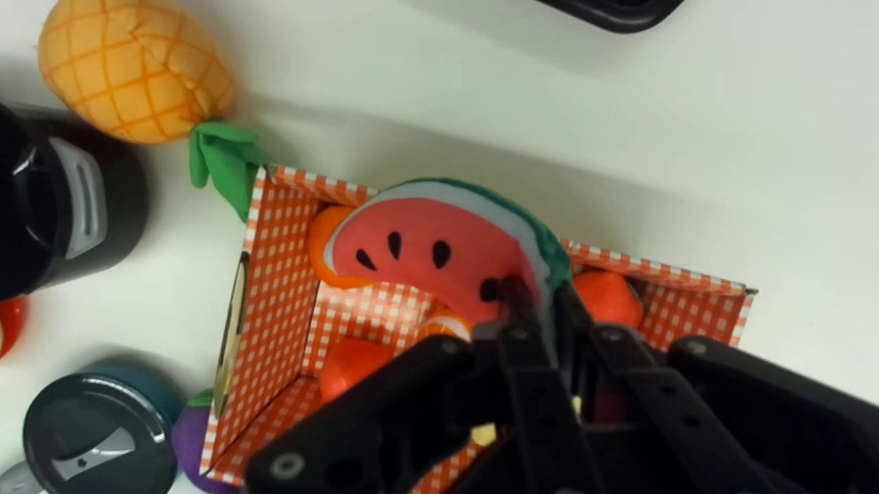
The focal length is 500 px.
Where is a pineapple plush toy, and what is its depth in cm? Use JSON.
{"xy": [135, 71], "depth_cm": 26.6}
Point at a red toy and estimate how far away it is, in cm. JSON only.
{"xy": [355, 359], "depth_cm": 32.2}
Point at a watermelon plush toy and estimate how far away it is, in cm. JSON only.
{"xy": [441, 237], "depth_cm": 17.8}
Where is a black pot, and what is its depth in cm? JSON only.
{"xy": [74, 208], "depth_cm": 27.0}
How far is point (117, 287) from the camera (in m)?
0.366
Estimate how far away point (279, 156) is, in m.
0.348
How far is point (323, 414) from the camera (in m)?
0.098
